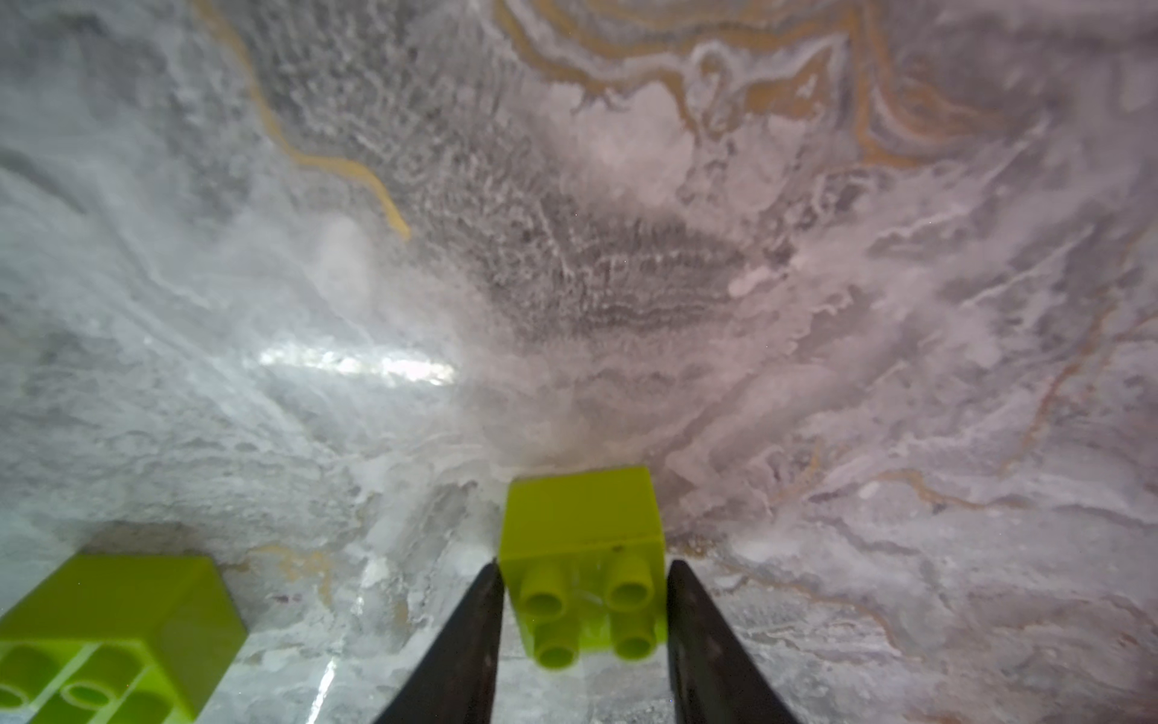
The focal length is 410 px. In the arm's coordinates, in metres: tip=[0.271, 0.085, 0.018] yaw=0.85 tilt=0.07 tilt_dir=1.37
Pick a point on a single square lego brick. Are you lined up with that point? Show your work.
Single square lego brick: pixel (582, 520)
Going straight down, the gripper lands at: (582, 585)
Offset right in the image ≈ 0.000 m
Offset up in the image ≈ 0.021 m
Image right, in the arm's axes = (cos(yaw), sin(yaw)) = (cos(0.85), sin(0.85)) = (0.660, 0.751)
Image up, in the arm's axes = (-sin(yaw), cos(yaw)) = (-0.751, 0.660)
Move = offset right * image right + offset up * image up = 0.000 * (0.660, 0.751) + 0.021 * (-0.751, 0.660) = (-0.016, 0.014) m
Target = tip + move = (0.271, 0.085) + (-0.016, 0.014) = (0.255, 0.099) m
Distance to move = sqrt((-0.016)^2 + 0.014^2) = 0.021 m
Lined up (within 0.02 m)? 0.021 >= 0.02, so no
